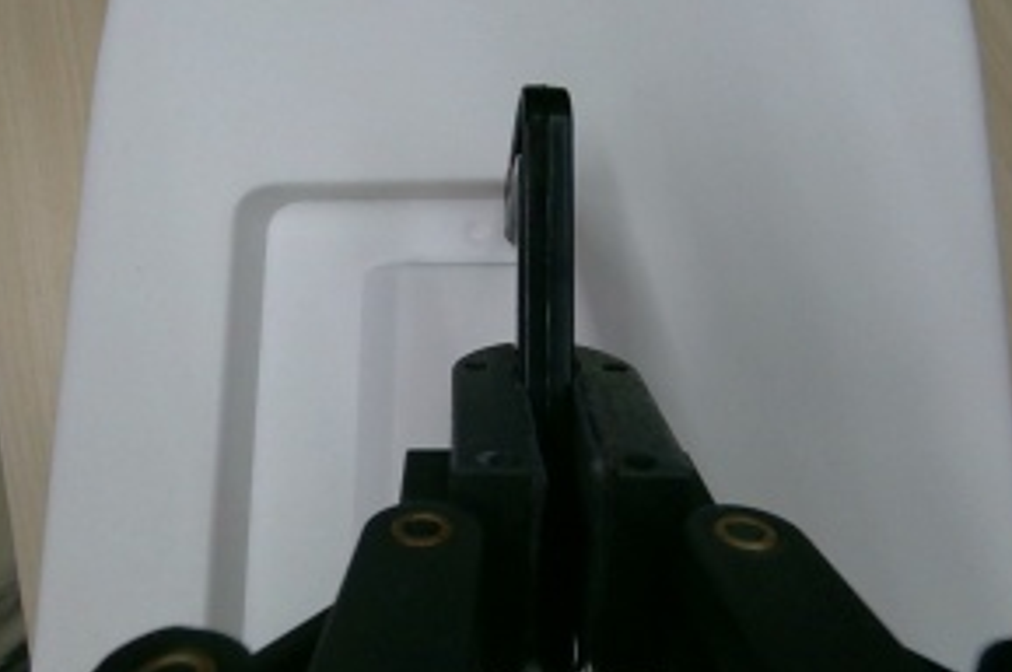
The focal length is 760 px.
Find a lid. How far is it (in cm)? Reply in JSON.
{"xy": [803, 208], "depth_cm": 15.1}
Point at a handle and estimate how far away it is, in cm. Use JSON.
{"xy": [544, 208], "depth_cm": 10.1}
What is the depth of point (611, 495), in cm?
7.6
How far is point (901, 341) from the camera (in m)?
0.14
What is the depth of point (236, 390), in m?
0.15
